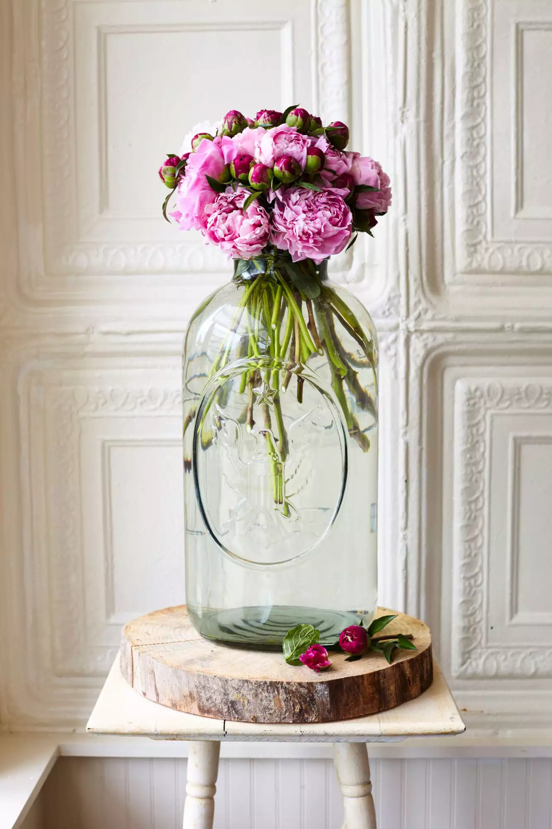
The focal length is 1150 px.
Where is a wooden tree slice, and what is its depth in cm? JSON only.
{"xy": [268, 675], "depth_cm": 139.7}
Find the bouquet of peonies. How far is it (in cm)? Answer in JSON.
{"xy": [282, 263], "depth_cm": 146.4}
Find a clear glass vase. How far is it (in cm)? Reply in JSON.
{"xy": [279, 456], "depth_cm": 148.3}
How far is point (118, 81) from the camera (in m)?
1.923
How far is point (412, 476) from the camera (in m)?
1.919
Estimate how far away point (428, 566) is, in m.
1.945
